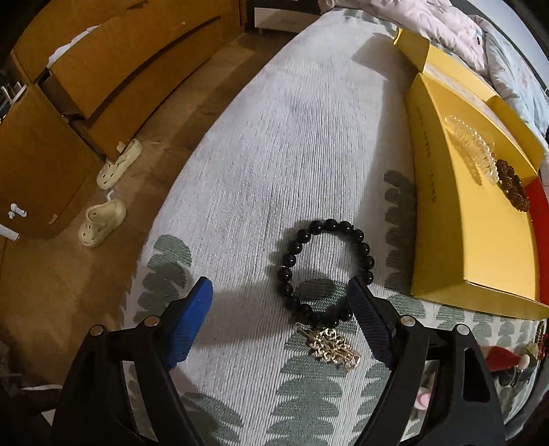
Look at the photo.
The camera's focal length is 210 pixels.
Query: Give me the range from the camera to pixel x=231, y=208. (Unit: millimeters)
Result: Approx. 154 millimeters
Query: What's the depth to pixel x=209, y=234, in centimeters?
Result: Approx. 14.9 centimeters
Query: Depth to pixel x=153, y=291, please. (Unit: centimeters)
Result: Approx. 13.8 centimeters
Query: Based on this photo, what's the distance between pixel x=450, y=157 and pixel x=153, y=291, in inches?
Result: Approx. 9.4 inches
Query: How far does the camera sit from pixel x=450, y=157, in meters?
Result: Approx. 0.105 meters
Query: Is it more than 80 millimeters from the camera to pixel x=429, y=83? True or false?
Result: True
